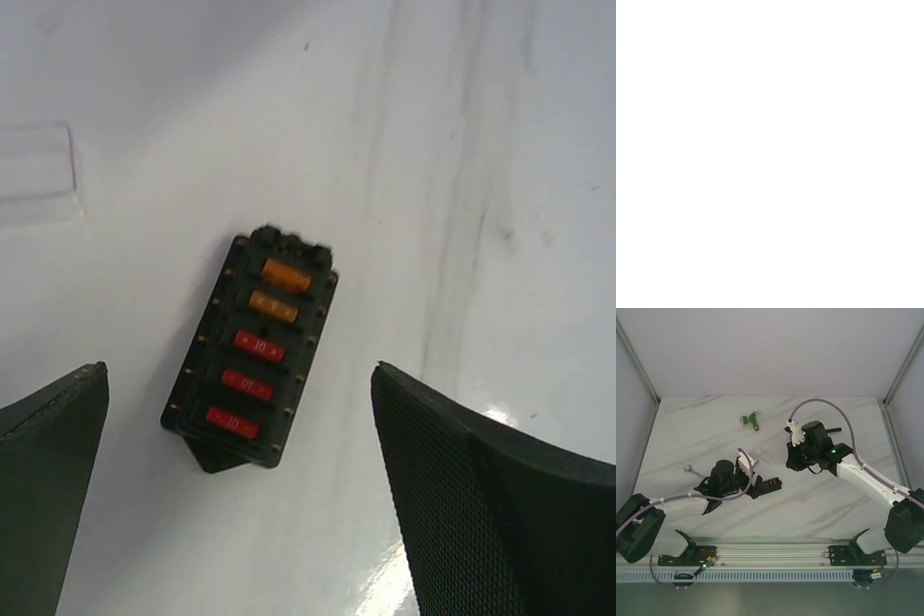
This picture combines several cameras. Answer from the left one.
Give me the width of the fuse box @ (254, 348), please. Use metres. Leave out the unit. 0.048
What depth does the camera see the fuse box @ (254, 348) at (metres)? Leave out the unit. 0.190
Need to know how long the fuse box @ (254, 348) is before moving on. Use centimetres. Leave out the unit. 10.4
